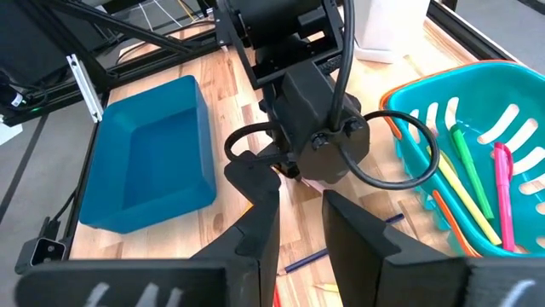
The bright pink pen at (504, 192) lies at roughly 32.1 centimetres from the camera.
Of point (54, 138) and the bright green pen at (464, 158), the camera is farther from point (54, 138).
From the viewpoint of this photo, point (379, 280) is 6.0 centimetres away.
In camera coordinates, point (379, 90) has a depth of 47.5 centimetres.
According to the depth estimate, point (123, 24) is 59.3 centimetres from the camera.
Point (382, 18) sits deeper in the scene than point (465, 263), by 39.7 centimetres.
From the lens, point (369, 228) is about 7.3 centimetres away.
